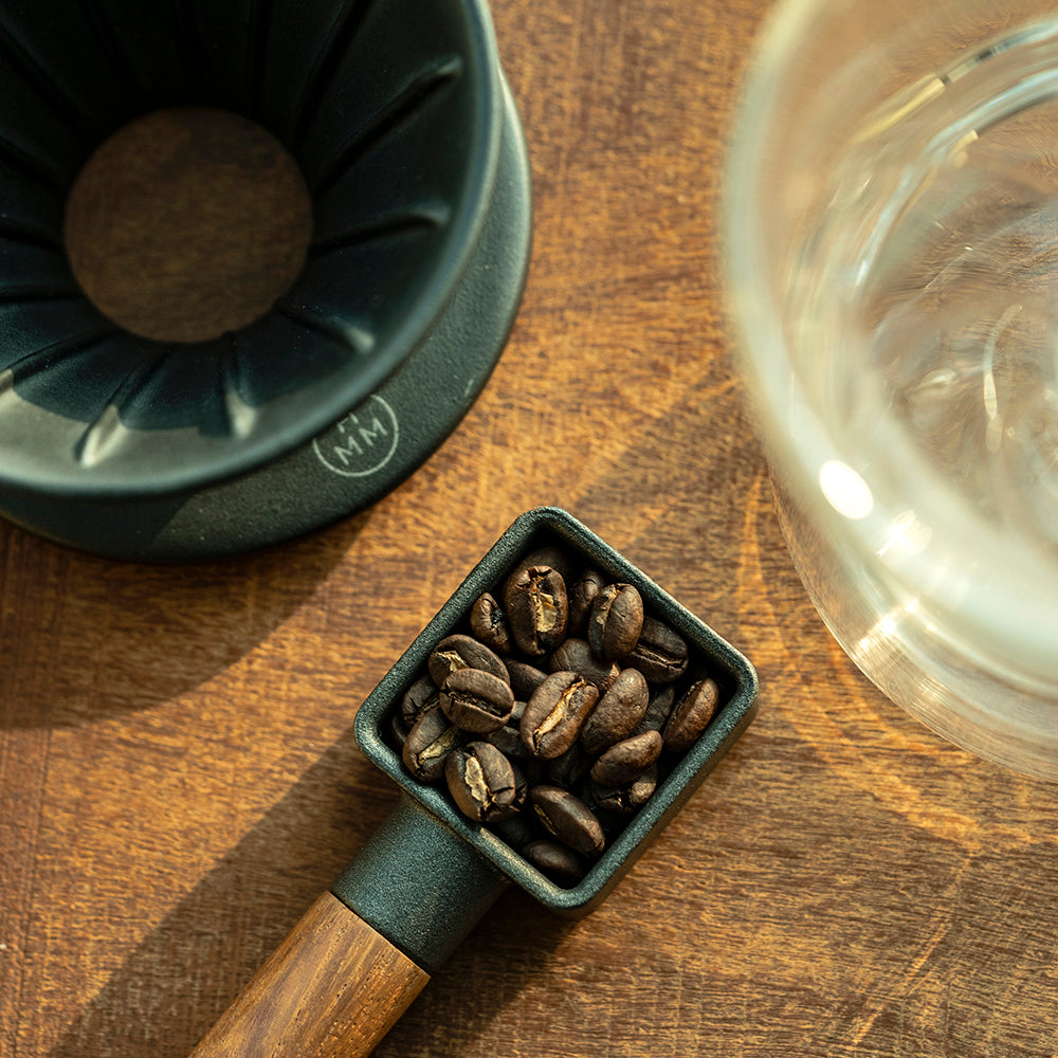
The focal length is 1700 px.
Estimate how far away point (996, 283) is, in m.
0.211
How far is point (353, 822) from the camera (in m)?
0.221
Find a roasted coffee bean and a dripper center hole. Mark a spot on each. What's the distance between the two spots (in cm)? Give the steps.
Roasted coffee bean: at (557, 713), depth ≈ 20.2 cm
Dripper center hole: at (187, 223), depth ≈ 22.8 cm
Difference across the image ≈ 8.0 cm
Depth difference = 22.8 − 20.2 = 2.6 cm
Straight-line distance = √(difference across the image² + depth difference²) = √(8.0² + 2.6²) = 8.4 cm
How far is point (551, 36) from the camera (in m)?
0.228
